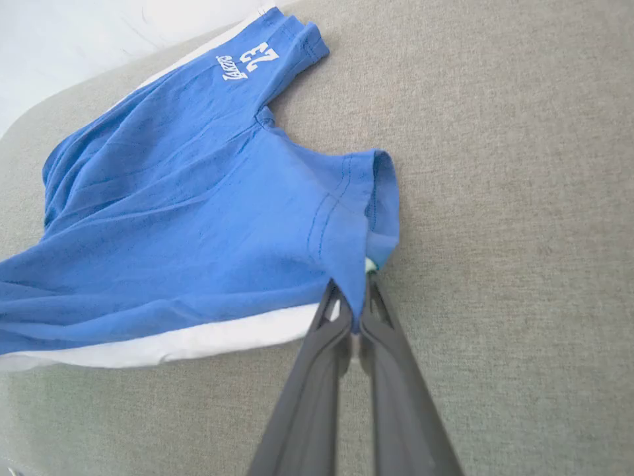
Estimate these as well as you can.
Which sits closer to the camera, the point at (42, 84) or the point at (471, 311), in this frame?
the point at (471, 311)
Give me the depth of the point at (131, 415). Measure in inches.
approx. 9.5 in
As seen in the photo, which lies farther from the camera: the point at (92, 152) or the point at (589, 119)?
the point at (92, 152)
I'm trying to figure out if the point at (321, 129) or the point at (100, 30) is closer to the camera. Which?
the point at (321, 129)
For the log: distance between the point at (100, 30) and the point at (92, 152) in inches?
approx. 16.4 in
